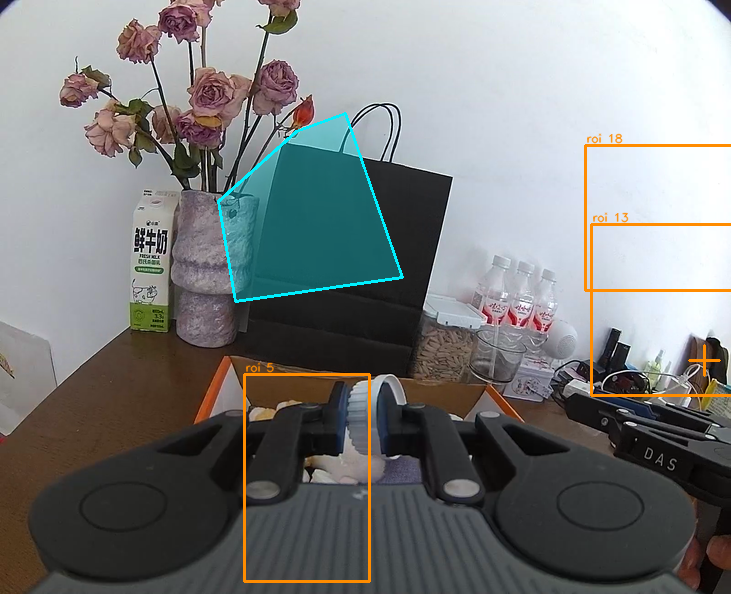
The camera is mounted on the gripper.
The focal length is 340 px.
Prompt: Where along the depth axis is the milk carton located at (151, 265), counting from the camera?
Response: 47.2cm

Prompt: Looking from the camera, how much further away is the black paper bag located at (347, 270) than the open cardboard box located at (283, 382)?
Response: 11.6cm

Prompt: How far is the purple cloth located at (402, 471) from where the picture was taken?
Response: 29.9cm

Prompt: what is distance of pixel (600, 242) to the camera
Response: 63.3cm

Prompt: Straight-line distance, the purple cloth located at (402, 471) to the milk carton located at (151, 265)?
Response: 47.3cm

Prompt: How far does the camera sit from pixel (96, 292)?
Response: 56.4cm

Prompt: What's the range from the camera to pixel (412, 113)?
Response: 53.1cm

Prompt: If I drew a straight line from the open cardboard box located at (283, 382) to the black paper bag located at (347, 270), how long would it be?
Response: 19.4cm

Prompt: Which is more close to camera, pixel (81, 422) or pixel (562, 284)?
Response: pixel (81, 422)

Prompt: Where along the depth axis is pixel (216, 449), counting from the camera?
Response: 7.0cm

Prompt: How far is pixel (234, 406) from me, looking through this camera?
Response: 33.1cm

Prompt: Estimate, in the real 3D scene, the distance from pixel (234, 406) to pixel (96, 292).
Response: 51.0cm

